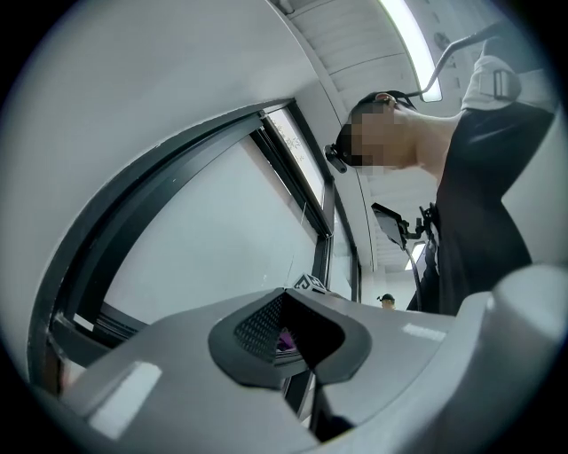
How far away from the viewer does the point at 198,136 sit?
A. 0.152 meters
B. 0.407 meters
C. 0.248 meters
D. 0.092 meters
C
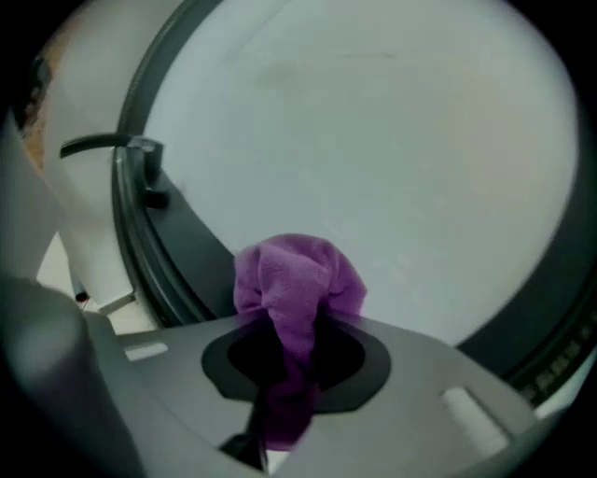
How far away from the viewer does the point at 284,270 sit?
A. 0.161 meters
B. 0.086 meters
B
